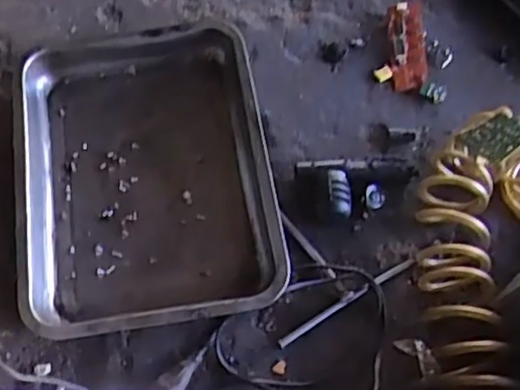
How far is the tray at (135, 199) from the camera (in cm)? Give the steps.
Edges: (151, 28), (151, 326)
Physical span ≈ 32.0 cm
Apparent span = 326 - 28 = 298 px
Focal length ≈ 650 px
Depth = focal length · physical span / apparent span = 650 · 32.0 / 298 = 69.8 cm
